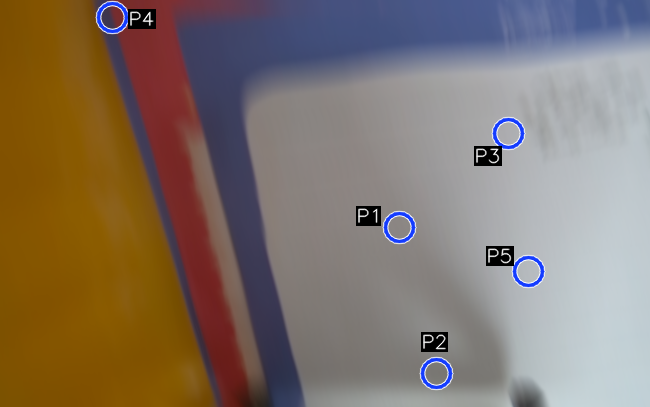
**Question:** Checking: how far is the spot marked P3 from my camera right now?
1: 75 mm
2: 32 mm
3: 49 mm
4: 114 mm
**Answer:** 1

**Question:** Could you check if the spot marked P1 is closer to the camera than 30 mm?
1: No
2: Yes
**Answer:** 1

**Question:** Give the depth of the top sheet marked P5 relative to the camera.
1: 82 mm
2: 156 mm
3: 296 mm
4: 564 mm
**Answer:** 1

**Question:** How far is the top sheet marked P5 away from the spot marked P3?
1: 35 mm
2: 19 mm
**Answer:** 1

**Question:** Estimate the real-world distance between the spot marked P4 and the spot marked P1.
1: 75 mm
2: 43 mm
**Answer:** 1

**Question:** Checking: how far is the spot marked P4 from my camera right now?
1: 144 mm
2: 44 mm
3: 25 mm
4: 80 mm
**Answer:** 4

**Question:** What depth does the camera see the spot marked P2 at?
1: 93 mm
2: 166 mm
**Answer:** 1

